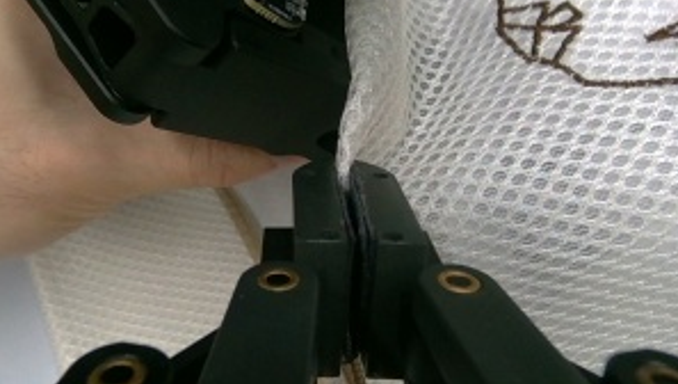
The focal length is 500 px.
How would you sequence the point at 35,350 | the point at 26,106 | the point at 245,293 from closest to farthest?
the point at 245,293 → the point at 26,106 → the point at 35,350

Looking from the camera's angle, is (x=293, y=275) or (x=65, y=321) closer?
(x=293, y=275)

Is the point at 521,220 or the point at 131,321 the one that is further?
the point at 131,321

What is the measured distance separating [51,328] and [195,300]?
56 millimetres

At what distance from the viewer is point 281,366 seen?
55 mm

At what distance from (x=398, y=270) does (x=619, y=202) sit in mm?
84

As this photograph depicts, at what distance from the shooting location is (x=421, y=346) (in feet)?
0.238

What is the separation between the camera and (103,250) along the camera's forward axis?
0.614 feet

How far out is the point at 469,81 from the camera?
0.164 metres

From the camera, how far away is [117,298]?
181mm

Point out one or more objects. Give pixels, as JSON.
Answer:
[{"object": "tan cord", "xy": [240, 225]}]

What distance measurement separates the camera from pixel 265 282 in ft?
0.230

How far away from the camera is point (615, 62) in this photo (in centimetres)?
14.9

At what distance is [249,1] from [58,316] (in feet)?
0.481

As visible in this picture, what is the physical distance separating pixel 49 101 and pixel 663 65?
0.539 ft

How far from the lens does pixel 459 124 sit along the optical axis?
0.510 ft

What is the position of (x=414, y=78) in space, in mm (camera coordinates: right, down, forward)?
(24, -37, 165)

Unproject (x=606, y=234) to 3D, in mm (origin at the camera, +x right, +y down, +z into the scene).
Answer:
(69, 11, 135)
